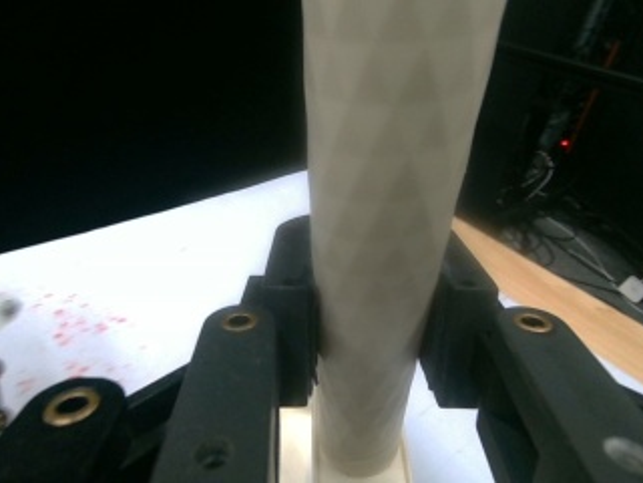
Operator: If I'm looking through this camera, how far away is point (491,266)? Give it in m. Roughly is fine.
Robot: Maybe 0.44 meters.
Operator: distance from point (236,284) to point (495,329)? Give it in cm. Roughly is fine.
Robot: Just about 30 centimeters.
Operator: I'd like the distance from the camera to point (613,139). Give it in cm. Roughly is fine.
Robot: Roughly 154 centimeters from the viewpoint.
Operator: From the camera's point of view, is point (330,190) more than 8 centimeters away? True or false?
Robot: false
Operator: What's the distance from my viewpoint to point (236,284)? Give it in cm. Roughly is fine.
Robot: Maybe 36 centimeters.
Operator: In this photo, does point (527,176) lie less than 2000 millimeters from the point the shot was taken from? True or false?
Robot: true
